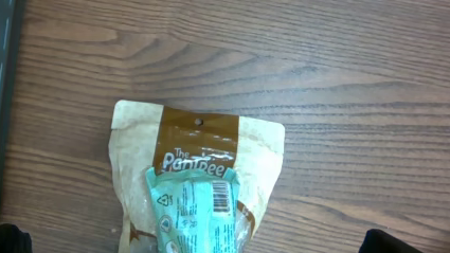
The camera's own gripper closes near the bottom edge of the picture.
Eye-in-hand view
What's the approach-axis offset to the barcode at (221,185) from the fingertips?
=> 15.5 centimetres
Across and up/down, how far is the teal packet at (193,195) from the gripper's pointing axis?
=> right: 0.3 centimetres / down: 9.5 centimetres
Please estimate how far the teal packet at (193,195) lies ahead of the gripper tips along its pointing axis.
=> 14.4 centimetres
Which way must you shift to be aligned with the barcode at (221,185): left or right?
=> right
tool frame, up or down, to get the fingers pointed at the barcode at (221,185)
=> down
